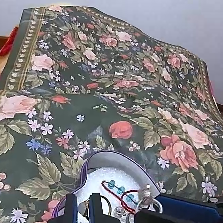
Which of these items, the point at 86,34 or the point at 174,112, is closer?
the point at 174,112

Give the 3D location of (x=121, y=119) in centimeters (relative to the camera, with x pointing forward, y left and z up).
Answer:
(24.9, -1.2, -1.0)

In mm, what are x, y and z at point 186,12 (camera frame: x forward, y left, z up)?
(1373, -573, 753)

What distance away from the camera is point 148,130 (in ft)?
0.813

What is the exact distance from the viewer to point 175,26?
1436 millimetres

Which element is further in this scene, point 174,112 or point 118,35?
point 118,35

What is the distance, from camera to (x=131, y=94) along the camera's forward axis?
0.350 meters

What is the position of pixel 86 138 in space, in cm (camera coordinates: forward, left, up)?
(22.8, 2.7, -2.9)

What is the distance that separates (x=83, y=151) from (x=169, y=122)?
0.133 m

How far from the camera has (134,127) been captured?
0.244 m

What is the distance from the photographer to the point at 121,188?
0.171 meters

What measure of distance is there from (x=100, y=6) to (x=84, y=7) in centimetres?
68.5

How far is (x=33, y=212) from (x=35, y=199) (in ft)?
0.043

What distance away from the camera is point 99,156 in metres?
0.181

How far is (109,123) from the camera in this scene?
0.242 m

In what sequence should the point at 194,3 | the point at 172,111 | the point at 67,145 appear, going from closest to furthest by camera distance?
1. the point at 67,145
2. the point at 172,111
3. the point at 194,3

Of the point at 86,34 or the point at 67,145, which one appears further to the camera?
the point at 86,34

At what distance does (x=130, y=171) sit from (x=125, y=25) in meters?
0.685

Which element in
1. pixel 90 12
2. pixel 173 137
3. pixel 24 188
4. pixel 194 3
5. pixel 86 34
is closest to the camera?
pixel 24 188

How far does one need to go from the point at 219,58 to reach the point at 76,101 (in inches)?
69.80

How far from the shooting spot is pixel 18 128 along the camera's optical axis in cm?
20.1

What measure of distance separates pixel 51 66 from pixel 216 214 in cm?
41.8

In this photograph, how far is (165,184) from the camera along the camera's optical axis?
0.682ft
